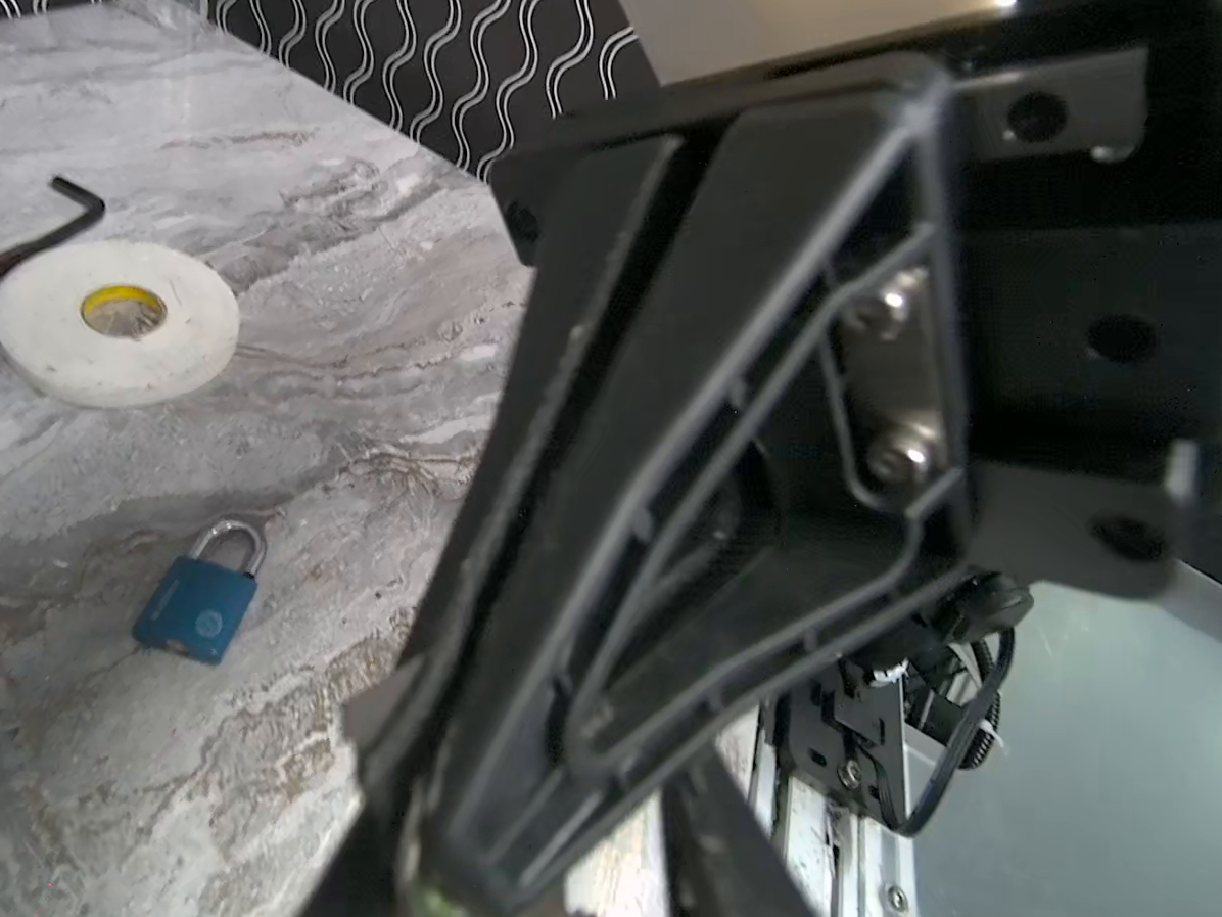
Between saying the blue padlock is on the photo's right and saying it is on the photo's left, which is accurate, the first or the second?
the second

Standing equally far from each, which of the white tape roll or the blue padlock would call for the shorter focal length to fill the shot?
the white tape roll

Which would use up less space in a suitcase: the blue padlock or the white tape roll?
the blue padlock

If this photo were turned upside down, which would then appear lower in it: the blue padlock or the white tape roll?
the white tape roll

